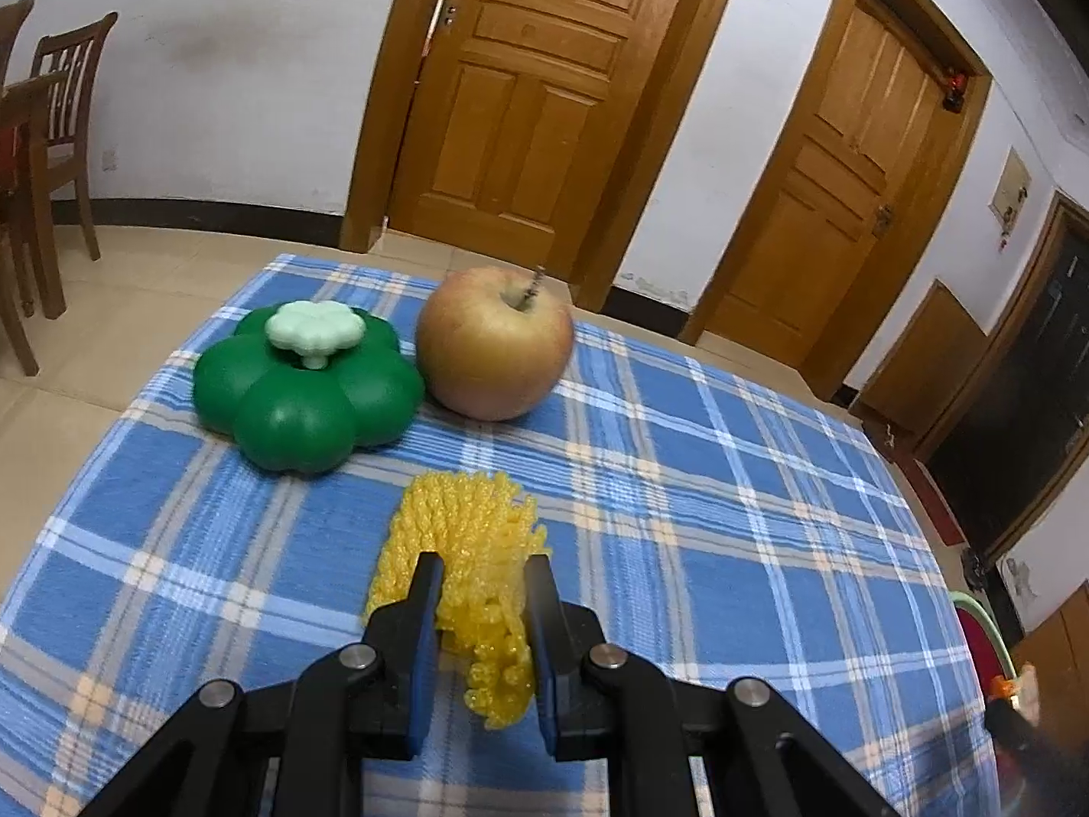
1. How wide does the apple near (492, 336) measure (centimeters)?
Roughly 6.4 cm
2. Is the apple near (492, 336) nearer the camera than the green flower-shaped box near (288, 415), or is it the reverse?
The green flower-shaped box
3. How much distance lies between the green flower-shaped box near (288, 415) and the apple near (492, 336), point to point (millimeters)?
Roughly 81 mm
